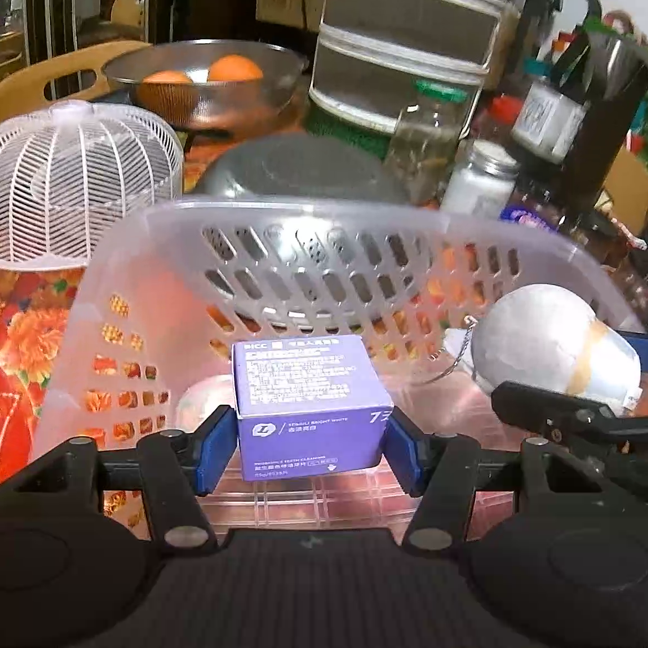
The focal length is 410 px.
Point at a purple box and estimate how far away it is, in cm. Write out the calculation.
Pixel: (315, 406)
Opposite edges: (237, 412), (391, 398)
Span in pixels = sqrt((391 - 237)**2 + (412 - 398)**2) = 155 px
True span ~ 5.0 cm
Depth = focal length * true span / span in pixels = 410 * 5.0 / 155 = 13.2 cm
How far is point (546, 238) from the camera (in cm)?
22.7
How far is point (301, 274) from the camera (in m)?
0.228
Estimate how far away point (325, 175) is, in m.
0.347
